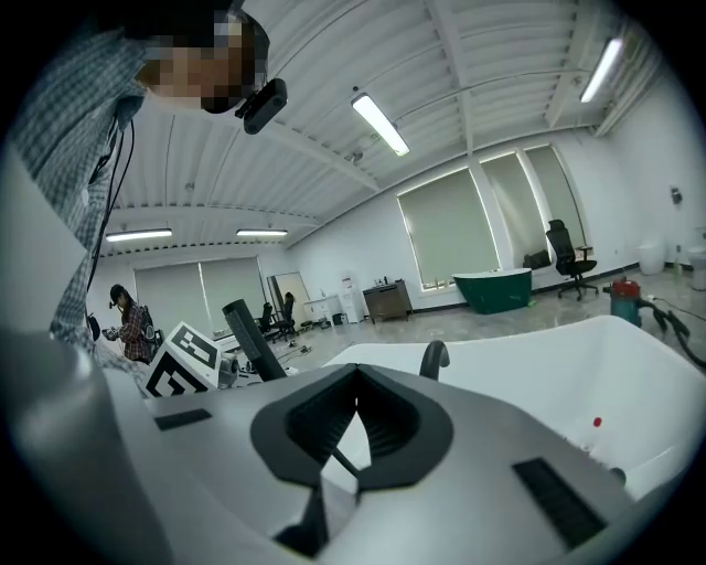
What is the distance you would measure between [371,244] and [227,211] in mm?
3090

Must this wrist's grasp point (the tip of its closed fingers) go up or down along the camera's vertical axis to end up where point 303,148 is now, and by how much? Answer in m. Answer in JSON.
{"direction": "up", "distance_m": 1.665}

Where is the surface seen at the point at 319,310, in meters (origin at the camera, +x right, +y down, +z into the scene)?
(-1.037, 0.896, 4.444)

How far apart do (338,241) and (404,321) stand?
262.6 centimetres

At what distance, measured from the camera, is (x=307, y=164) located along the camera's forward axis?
2.234 meters

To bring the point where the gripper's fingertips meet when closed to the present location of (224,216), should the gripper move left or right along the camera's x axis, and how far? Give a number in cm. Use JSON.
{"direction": "left", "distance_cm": 244.1}

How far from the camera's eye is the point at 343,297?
4121 millimetres

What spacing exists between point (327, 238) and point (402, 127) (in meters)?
3.232

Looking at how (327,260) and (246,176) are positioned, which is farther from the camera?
(327,260)

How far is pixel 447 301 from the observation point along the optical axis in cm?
306.7

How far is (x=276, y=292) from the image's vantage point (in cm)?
455.3

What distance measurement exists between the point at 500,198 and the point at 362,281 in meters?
3.462

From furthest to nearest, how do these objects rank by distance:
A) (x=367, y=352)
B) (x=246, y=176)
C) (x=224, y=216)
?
(x=224, y=216), (x=246, y=176), (x=367, y=352)

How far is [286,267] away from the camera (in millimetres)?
5104

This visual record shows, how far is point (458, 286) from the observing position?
8.164ft

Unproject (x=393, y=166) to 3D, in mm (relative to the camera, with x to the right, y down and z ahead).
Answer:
(706, -2186, 2826)

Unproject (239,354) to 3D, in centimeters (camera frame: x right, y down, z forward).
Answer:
(-274.2, 179.7, 319.5)

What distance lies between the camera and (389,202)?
3480 mm

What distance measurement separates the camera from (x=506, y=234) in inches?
92.06

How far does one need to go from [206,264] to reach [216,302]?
3.565ft

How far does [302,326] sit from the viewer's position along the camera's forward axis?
4.483 m

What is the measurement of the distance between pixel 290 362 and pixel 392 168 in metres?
3.991

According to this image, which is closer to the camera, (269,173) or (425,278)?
(269,173)

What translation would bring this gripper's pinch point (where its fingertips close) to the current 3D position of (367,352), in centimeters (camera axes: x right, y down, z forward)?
(7.4, 40.4, 85.6)

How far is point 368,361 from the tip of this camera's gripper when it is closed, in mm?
924

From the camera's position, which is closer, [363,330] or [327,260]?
[363,330]

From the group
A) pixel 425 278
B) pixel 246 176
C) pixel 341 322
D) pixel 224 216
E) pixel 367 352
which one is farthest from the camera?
pixel 341 322
